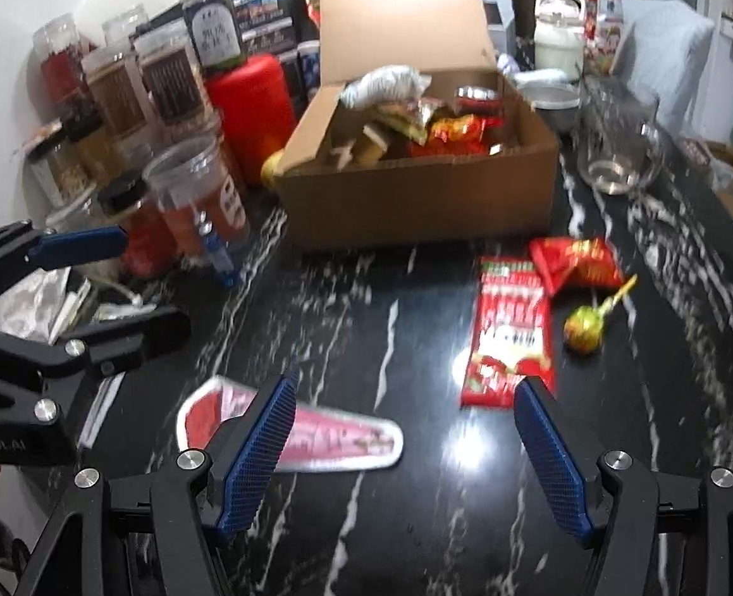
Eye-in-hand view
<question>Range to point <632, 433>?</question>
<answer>19.0 centimeters</answer>
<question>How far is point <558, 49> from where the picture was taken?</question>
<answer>53.5 centimeters</answer>
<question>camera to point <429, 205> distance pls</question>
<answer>30.9 centimeters</answer>
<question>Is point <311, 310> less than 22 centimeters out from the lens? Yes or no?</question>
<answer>no</answer>
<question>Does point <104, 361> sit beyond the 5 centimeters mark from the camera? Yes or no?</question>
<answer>yes</answer>
